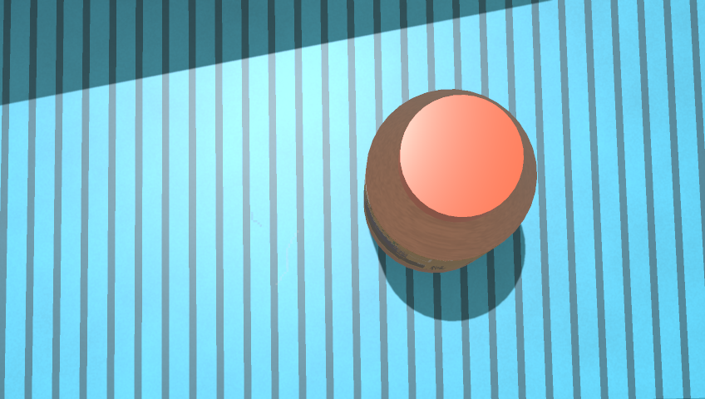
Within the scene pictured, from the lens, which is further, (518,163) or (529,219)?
(529,219)

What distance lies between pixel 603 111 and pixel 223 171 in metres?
0.126

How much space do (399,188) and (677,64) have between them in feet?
0.446

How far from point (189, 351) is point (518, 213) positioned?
12.6cm

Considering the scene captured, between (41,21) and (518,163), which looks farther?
(41,21)

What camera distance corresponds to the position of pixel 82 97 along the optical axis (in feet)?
1.272

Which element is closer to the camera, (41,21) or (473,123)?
(473,123)

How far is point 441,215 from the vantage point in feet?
0.947

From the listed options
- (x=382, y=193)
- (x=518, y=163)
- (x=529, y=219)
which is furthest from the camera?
(x=529, y=219)

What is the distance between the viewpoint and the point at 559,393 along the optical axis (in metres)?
0.376

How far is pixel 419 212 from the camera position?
0.300 metres

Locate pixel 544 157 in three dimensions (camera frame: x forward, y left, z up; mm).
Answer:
(385, -63, 14)

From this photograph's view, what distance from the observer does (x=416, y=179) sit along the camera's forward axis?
0.285 m

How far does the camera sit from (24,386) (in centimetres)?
37.7

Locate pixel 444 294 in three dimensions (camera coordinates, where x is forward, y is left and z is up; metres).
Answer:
(0.380, -0.030, -0.031)

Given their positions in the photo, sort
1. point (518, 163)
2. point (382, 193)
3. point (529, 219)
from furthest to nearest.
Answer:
point (529, 219)
point (382, 193)
point (518, 163)

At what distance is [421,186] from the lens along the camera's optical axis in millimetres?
285

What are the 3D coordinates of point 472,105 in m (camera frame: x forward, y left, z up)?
(0.288, -0.029, 0.023)

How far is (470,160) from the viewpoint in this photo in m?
0.286

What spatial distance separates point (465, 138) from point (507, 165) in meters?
0.012

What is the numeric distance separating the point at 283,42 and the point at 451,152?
0.396ft

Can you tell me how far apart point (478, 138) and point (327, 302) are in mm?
112

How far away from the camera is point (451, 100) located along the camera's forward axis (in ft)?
0.944
